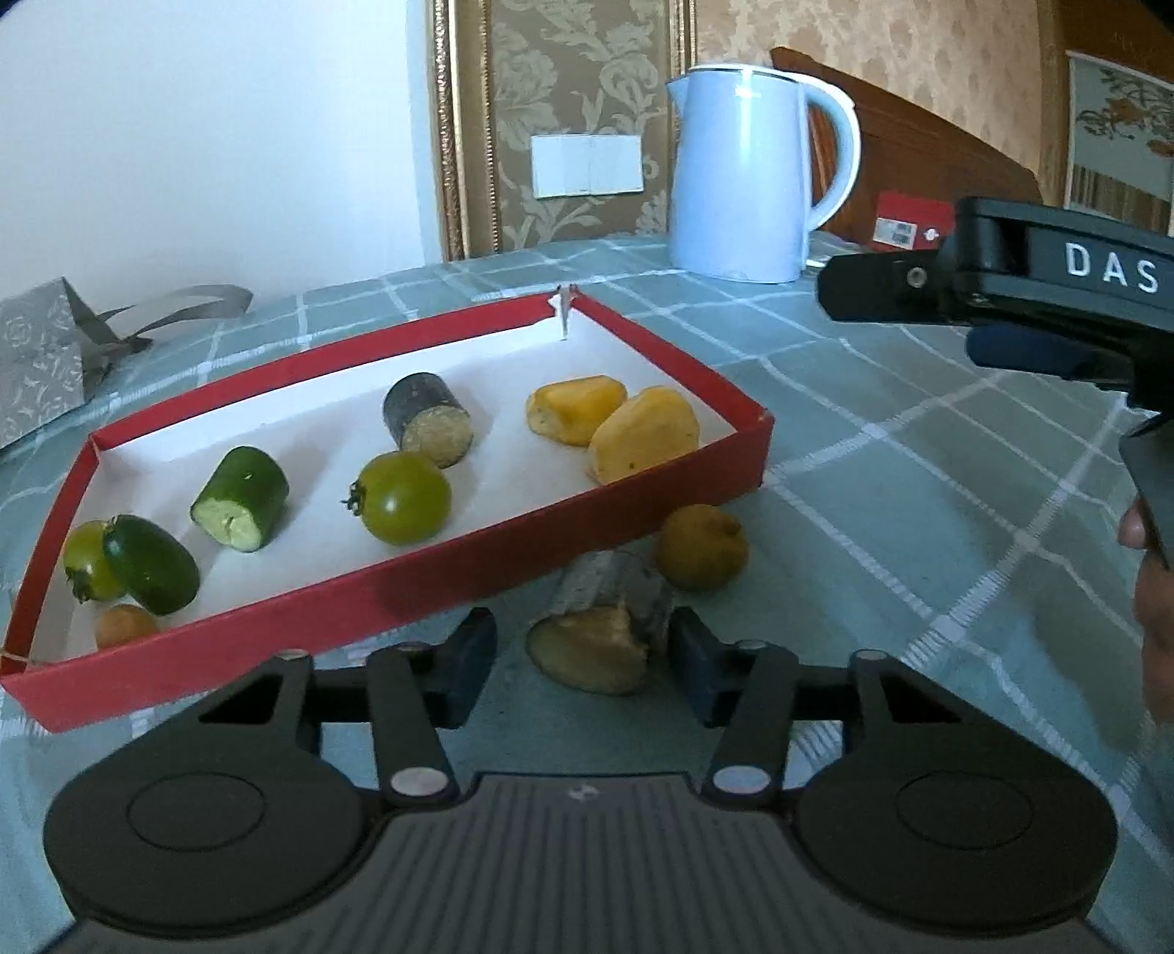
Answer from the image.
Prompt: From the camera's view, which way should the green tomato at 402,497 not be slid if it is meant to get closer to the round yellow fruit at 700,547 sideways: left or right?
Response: Left

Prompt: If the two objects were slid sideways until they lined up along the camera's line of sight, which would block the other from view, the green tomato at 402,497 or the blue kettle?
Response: The green tomato

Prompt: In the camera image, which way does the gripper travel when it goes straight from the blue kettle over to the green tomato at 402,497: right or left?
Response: Left

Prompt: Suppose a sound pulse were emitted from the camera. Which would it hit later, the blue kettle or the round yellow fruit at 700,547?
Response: The blue kettle

